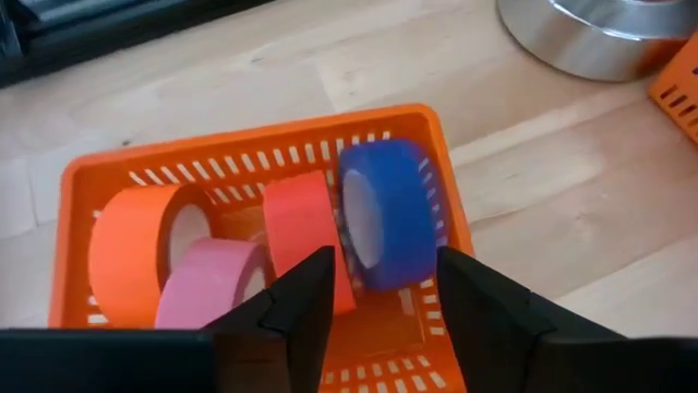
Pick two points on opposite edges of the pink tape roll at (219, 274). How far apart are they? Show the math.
Real size ≈ 3.7 cm
Edge pixels: (166, 283), (265, 283)
Apparent size = 265 − 166 = 99 px
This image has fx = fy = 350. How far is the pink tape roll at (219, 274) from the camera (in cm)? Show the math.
Distance = focal length × real size ÷ apparent size = 350 × 3.7 ÷ 99 = 13.1 cm
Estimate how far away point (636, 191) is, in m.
0.194
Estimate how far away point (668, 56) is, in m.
0.195
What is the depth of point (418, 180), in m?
0.133
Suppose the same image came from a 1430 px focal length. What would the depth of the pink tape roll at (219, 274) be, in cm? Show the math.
Distance = focal length × real size ÷ apparent size = 1430 × 3.7 ÷ 99 = 53.4 cm
